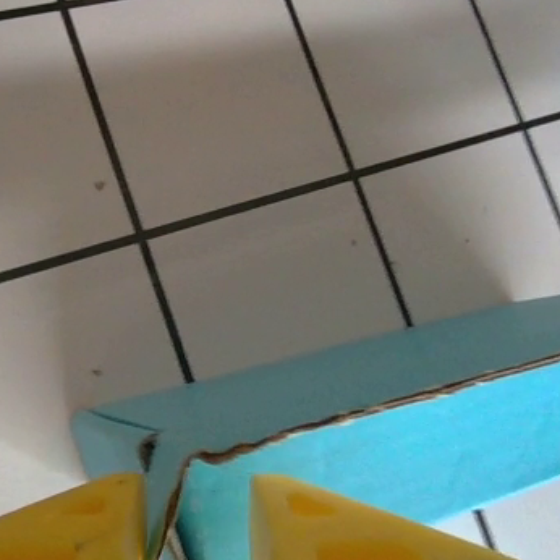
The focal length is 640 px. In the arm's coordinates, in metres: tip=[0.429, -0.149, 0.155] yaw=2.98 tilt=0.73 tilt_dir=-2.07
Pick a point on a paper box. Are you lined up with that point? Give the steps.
Paper box: at (530, 376)
Spot straight below the gripper: (86, 454)
Offset right in the picture: about 0.061 m
Offset up in the picture: about 0.019 m
Picture right, in the arm's axes = (cos(yaw), sin(yaw)) = (cos(2.98), sin(2.98)) = (-0.987, 0.161)
Picture up, in the arm's axes = (-sin(yaw), cos(yaw)) = (-0.161, -0.987)
Move = offset right * picture right + offset up * picture up = 0.061 * (-0.987, 0.161) + 0.019 * (-0.161, -0.987) = (-0.063, -0.009) m
Target = tip + move = (0.429, -0.149) + (-0.063, -0.009) = (0.366, -0.158) m
Distance to move = sqrt((-0.063)^2 + (-0.009)^2) = 0.064 m
Lined up (within 0.02 m)? 0.064 >= 0.02, so no
